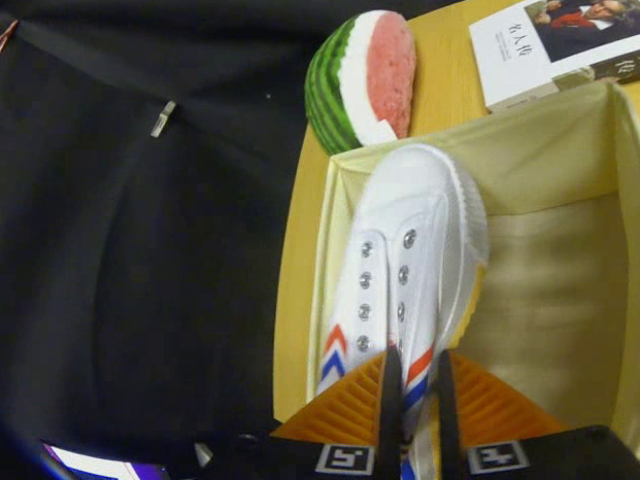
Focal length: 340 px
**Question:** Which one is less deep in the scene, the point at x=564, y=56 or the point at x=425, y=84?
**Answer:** point at x=564, y=56

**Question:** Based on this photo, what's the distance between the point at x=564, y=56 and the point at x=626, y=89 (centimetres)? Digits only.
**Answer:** 8.4

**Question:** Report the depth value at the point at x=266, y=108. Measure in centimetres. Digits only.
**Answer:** 86.2

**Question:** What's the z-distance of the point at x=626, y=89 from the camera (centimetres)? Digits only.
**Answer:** 20.7

